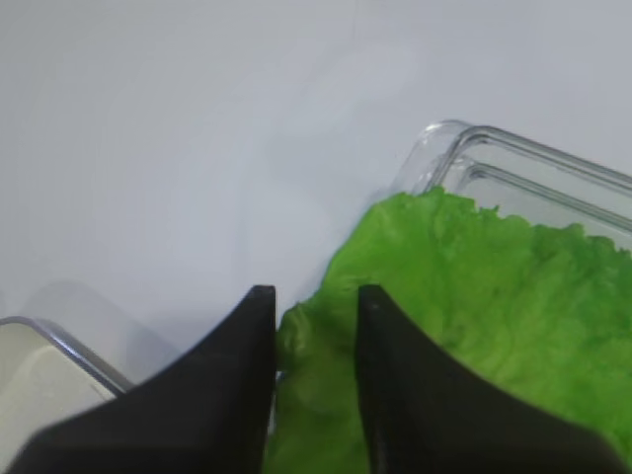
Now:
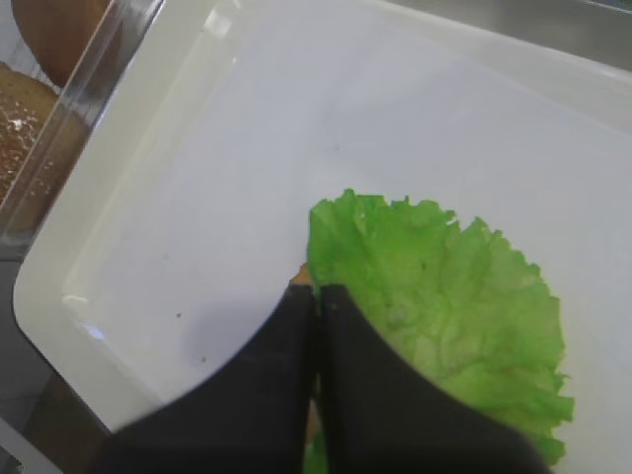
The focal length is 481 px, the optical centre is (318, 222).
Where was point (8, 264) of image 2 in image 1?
out of view
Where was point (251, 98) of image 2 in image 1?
out of view
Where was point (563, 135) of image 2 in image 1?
out of view
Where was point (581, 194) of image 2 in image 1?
out of view
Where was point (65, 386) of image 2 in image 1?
out of view
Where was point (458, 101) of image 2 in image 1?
out of view
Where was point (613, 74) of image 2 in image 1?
out of view
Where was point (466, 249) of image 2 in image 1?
moved
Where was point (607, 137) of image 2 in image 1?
out of view
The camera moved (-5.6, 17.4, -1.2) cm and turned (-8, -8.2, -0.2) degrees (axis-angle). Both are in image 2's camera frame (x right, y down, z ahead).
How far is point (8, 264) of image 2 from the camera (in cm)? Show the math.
Match in image 1: out of view, so can't triangulate
Depth by eye ≈ 27.7 cm
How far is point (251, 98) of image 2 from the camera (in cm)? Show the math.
Match in image 1: out of view, so can't triangulate
Depth by eye ≈ 25.9 cm
